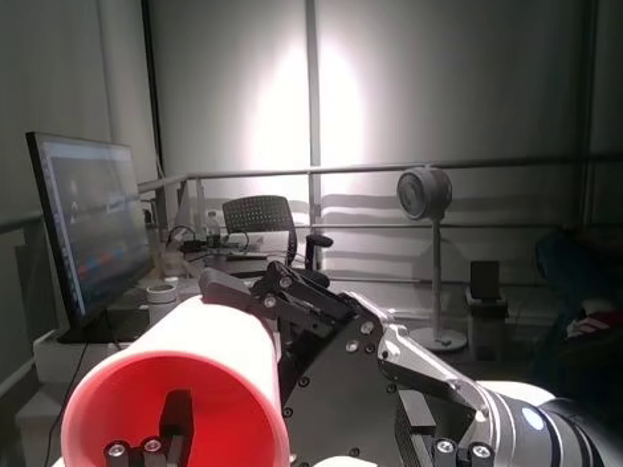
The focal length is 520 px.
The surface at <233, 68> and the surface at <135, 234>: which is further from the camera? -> surface at <233, 68>
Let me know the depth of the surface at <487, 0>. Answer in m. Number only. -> 3.23
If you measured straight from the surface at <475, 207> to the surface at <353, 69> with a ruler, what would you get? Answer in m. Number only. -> 1.18
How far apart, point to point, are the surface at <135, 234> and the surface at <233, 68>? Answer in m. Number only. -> 2.32
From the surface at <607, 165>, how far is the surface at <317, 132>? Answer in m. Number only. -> 1.78
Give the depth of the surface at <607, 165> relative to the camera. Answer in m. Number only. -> 3.32
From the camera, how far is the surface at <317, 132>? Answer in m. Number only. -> 3.47
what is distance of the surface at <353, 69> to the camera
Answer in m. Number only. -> 3.38
